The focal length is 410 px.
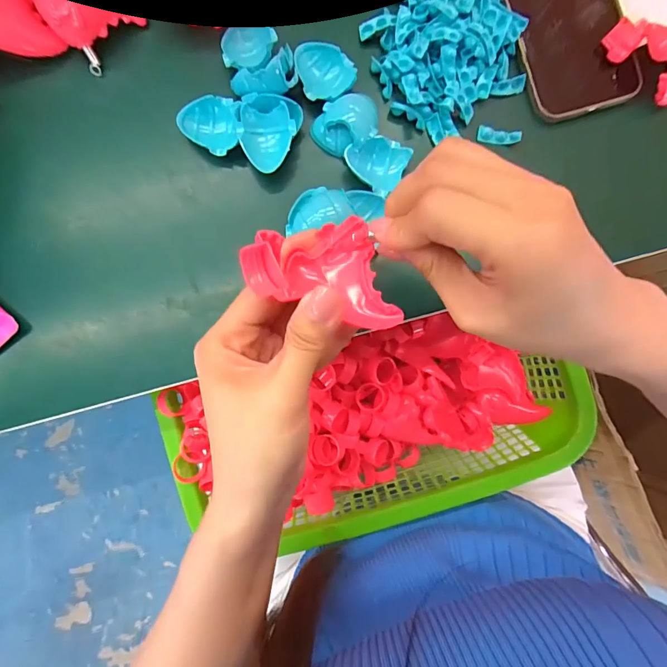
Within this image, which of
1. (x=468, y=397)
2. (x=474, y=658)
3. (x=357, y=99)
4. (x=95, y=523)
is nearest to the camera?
(x=474, y=658)

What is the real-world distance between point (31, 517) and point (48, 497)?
7.3 centimetres

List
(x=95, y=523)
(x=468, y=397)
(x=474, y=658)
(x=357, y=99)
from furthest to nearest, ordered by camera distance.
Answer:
(x=95, y=523) → (x=468, y=397) → (x=357, y=99) → (x=474, y=658)

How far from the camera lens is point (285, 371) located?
18.1 centimetres

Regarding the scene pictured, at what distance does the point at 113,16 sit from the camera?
0.953ft

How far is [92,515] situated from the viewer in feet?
3.31

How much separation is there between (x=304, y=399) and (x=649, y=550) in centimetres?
62.3

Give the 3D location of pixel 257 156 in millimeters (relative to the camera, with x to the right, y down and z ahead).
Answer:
(-51, -120, 280)

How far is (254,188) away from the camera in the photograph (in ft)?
1.00

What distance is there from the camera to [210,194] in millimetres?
297

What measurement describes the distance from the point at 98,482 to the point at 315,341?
1.08 metres

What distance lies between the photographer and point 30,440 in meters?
1.03

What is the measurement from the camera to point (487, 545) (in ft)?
0.99

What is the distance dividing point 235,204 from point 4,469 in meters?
1.15

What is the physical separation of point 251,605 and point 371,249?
0.21 metres

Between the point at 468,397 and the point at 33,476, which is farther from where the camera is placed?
the point at 33,476

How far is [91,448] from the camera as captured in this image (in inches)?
40.12

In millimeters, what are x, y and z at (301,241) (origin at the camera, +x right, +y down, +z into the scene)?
(-16, -46, 205)

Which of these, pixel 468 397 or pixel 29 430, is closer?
pixel 468 397

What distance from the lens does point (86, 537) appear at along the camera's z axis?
39.77 inches

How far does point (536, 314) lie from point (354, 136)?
181mm

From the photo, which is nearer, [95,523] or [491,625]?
[491,625]

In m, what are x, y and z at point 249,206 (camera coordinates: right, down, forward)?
(-0.062, -0.093, 0.303)
